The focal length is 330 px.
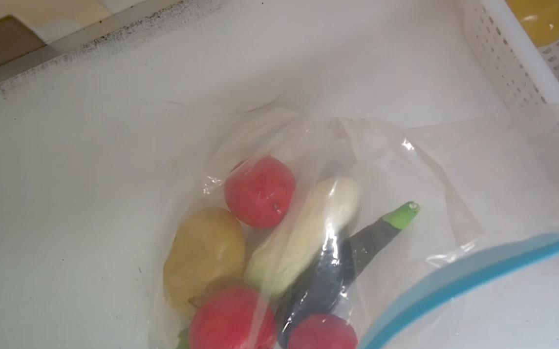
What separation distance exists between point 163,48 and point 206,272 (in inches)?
9.60

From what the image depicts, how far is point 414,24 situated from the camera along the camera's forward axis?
13.40 inches

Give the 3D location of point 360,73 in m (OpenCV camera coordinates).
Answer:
(0.087, -0.097, 0.341)

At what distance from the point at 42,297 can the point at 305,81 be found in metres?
0.33

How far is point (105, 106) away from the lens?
1.318ft

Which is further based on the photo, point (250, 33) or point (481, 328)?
point (250, 33)

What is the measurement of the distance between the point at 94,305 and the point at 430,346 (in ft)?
1.06

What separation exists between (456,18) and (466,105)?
0.303ft

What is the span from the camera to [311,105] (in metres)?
0.35

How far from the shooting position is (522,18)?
0.865 ft

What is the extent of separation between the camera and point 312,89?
350mm

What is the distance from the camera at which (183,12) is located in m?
0.41

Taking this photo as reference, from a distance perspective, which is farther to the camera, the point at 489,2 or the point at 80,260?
the point at 80,260

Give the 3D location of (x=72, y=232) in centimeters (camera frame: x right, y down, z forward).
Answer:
(-20.1, 5.7, 37.5)

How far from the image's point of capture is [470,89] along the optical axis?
0.31m

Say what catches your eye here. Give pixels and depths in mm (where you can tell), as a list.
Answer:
- yellow-tan potato (204, 255): 281 mm
- thin light-blue zipper (489, 254)
- white-green cabbage (307, 238)

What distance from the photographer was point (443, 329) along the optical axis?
0.26m

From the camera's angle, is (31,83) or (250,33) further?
(31,83)
